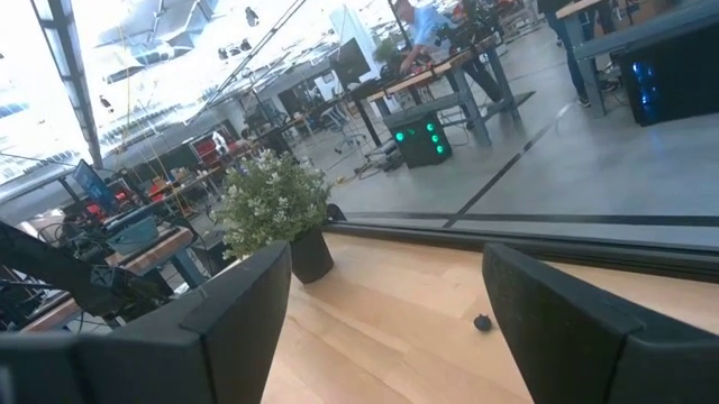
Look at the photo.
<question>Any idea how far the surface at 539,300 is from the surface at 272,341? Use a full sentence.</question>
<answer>The distance from the surface at 539,300 to the surface at 272,341 is 0.063 meters.</answer>
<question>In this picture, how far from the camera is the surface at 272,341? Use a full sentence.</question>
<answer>Measured from the camera, the surface at 272,341 is 0.087 meters away.</answer>
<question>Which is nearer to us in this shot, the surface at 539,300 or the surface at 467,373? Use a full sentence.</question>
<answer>Depth-wise, of the surface at 539,300 and the surface at 467,373, the nearer is the surface at 539,300.</answer>
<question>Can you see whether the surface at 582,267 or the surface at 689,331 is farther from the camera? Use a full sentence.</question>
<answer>Seen from the camera, of the surface at 582,267 and the surface at 689,331 the further one is the surface at 582,267.</answer>
